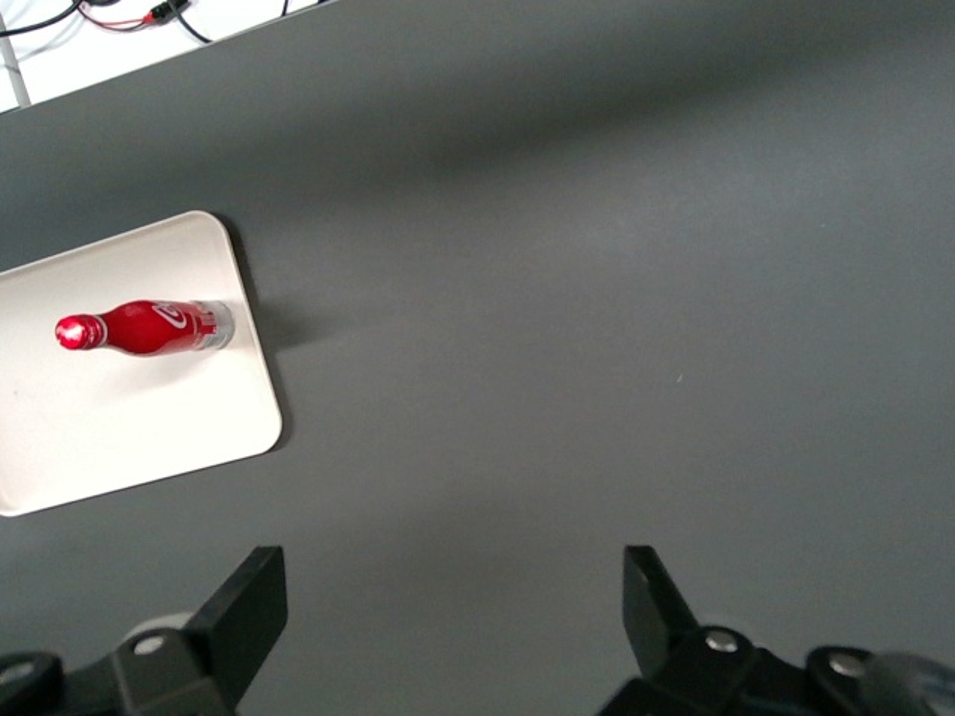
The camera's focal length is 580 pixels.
How wide is the small red bottle at 146,328 where the fingers would close on it?
Approximately 4.9 centimeters
Tell me how far into the scene the pale tray at 135,418 sits, measured from the camera.
Approximately 63.4 centimeters
